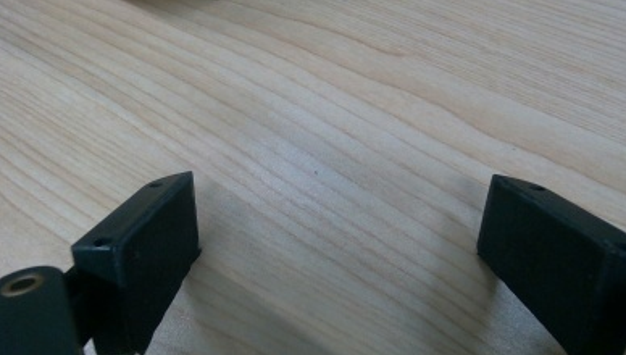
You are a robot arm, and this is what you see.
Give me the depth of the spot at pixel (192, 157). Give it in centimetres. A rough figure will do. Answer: Approx. 11 centimetres.
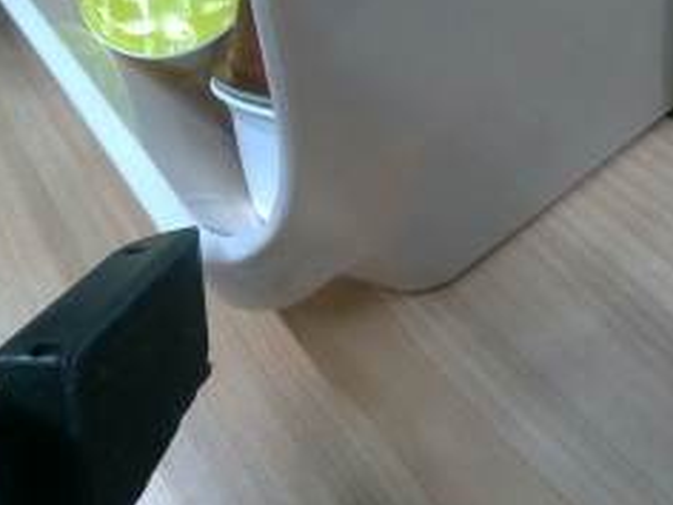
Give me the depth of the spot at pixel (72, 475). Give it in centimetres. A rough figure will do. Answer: Approx. 6 centimetres.
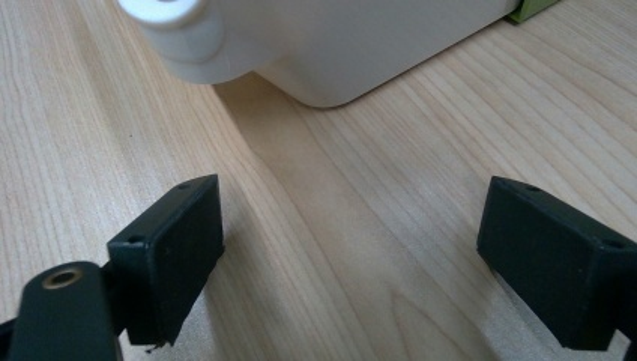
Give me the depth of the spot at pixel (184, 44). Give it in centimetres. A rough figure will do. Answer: Approx. 7 centimetres.
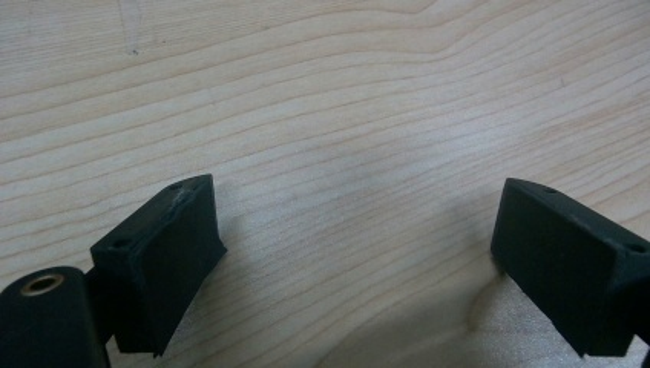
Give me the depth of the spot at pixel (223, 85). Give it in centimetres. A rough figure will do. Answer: Approx. 13 centimetres.
